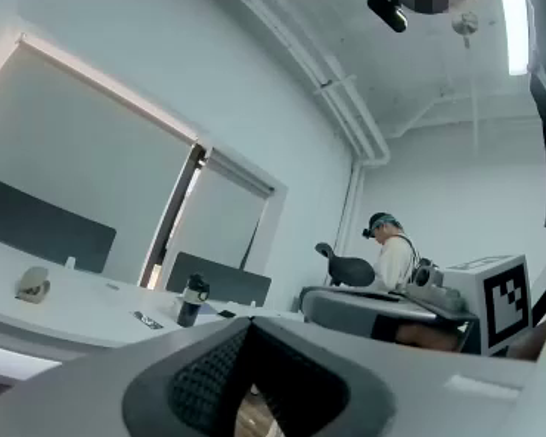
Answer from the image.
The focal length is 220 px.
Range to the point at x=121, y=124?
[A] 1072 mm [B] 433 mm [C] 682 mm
A
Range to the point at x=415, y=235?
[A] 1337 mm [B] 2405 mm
B
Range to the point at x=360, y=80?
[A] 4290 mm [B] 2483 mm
B
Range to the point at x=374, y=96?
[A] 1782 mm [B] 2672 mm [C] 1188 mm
B
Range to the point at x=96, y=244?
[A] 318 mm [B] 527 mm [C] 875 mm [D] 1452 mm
C
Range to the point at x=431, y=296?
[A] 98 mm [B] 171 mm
B
